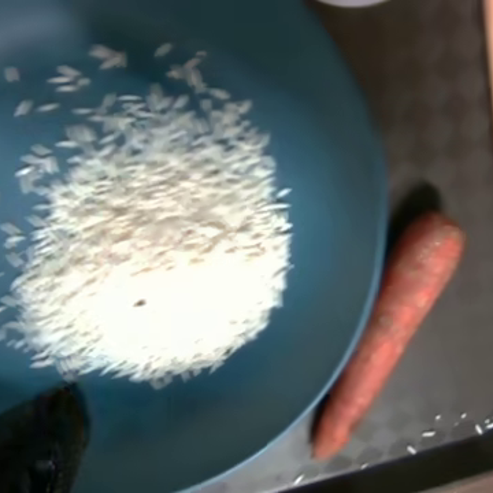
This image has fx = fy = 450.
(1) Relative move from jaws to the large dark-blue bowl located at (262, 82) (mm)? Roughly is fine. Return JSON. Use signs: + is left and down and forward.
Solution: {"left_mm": 11, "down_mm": -54, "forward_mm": 107}
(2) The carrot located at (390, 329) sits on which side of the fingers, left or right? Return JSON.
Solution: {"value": "right"}
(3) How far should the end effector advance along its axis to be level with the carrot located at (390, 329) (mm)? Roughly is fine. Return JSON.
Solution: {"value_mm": 84}
